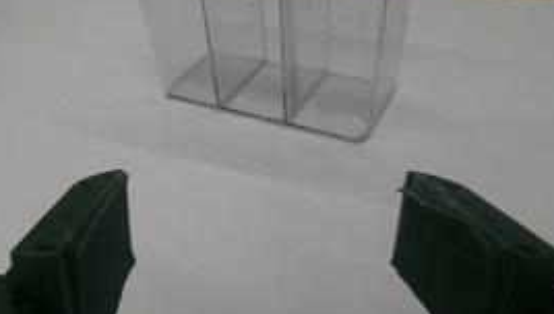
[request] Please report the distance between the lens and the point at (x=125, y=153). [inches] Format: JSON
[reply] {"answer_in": 9.1}
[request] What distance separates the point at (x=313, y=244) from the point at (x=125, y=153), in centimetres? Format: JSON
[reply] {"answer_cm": 11.4}
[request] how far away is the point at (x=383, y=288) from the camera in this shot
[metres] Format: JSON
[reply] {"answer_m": 0.167}
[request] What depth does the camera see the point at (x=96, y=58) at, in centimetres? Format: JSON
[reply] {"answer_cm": 31.5}
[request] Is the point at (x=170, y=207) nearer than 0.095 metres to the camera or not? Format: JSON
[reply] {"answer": false}
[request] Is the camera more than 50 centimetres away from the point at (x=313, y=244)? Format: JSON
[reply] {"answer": false}
